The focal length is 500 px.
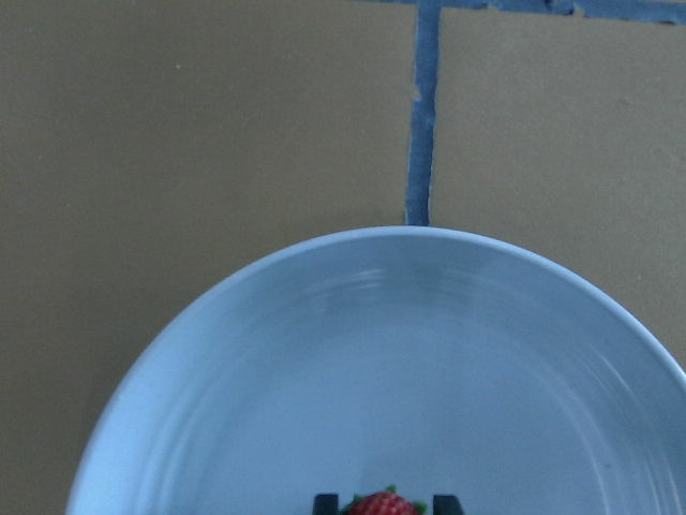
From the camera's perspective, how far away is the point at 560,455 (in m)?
0.17

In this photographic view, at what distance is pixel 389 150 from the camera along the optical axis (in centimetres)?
18.8

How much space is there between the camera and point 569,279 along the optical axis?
16.0cm

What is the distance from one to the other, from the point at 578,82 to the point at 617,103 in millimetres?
17

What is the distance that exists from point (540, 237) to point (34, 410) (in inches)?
7.45

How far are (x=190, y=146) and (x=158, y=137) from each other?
0.042 ft

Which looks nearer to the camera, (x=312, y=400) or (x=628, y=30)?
(x=312, y=400)

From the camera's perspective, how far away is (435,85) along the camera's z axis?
0.19 m

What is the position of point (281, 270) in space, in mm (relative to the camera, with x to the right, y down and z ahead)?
(-20, 5, 158)

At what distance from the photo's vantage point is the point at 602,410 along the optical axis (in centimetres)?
16.5

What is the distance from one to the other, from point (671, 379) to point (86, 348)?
0.635ft

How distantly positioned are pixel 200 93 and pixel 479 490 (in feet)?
0.57

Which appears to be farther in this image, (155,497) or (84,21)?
(84,21)

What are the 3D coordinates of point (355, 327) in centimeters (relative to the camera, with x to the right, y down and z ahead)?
(0.4, 2.5, 17.3)

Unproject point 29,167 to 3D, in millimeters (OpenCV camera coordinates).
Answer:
(-118, -33, 186)

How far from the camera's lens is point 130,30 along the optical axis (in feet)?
0.64

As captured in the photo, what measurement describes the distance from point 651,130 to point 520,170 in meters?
0.05

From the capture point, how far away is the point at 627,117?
0.19m

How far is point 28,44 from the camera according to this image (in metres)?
0.19

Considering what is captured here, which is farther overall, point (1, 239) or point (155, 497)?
point (1, 239)

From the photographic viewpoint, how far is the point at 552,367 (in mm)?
170
